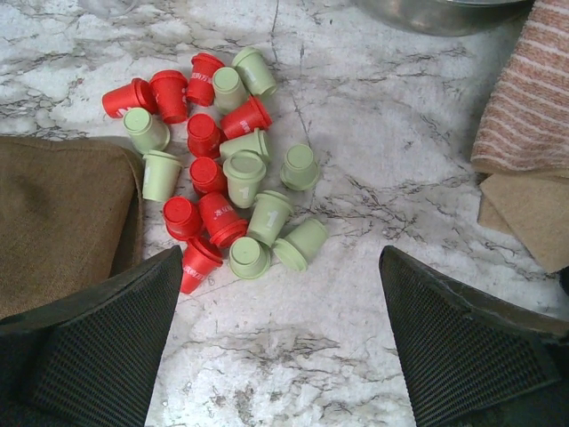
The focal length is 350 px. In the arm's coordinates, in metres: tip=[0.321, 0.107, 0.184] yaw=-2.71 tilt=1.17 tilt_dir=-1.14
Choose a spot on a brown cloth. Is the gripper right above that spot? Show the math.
Brown cloth: pixel (72, 202)
Spot straight below the gripper: (280, 291)
Offset right in the image ≈ -0.182 m
Offset up in the image ≈ 0.073 m
Image right, in the arm's axes = (cos(yaw), sin(yaw)) = (cos(-2.71), sin(-2.71)) = (-0.908, -0.418)
Image up, in the arm's axes = (-sin(yaw), cos(yaw)) = (0.418, -0.908)
Move = offset right × image right + offset up × image up = -0.182 × (-0.908, -0.418) + 0.073 × (0.418, -0.908) = (0.196, 0.010) m
Target = tip + move = (0.321, 0.107) + (0.196, 0.010) = (0.517, 0.117) m
Length of the move = √(0.196² + 0.010²) = 0.196 m
Lined up (within 0.02 m)? 0.196 ≥ 0.02, so no
